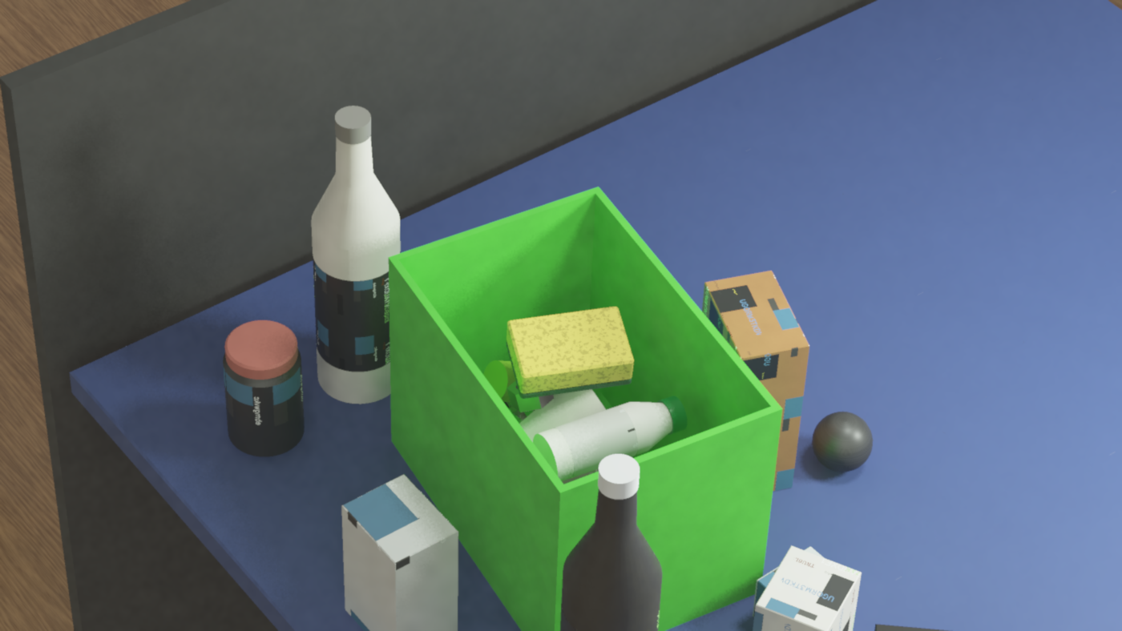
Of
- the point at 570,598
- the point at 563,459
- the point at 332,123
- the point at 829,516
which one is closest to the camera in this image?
the point at 570,598

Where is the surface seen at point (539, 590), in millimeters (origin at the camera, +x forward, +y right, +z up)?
(2310, -17, -222)

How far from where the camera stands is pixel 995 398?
102.28 inches

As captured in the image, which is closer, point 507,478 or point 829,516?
point 507,478

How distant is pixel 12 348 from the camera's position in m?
3.467

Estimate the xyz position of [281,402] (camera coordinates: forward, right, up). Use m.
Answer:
(2.471, -0.241, -0.075)

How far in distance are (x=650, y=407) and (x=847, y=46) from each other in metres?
0.731

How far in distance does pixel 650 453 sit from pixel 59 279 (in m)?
0.620

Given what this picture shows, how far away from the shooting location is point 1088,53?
9.745 ft

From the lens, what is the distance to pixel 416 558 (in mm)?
2274

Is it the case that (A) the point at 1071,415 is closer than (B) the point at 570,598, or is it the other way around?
(B) the point at 570,598

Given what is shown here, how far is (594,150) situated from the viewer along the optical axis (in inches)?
111.55

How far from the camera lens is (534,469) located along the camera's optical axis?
2.231m

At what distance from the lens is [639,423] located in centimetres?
235.2

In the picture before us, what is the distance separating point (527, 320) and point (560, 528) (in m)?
0.231

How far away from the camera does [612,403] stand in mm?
2567

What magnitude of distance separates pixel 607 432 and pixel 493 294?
19.7 centimetres
